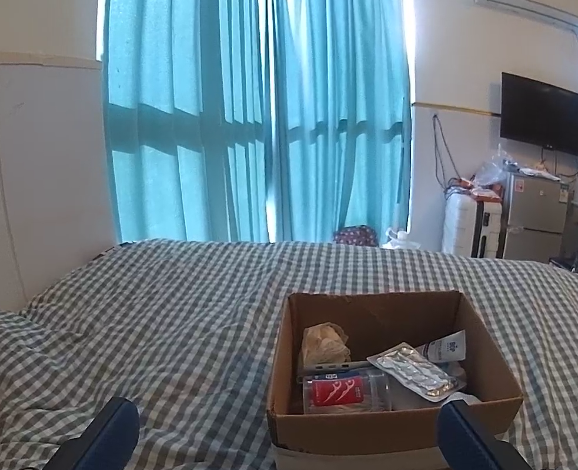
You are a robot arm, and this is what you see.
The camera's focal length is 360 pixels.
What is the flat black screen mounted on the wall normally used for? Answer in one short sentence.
It is normally used for watching programmes and videos.

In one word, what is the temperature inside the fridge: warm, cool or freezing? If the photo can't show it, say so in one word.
Unknown

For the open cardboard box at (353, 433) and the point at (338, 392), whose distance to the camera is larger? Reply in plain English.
It would be the point at (338, 392).

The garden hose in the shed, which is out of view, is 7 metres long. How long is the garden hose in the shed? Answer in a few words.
7 metres

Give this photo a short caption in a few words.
Box of odds and ends on a checked bedspread

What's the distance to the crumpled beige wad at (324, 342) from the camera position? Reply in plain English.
Roughly 39.1 cm from the viewpoint.

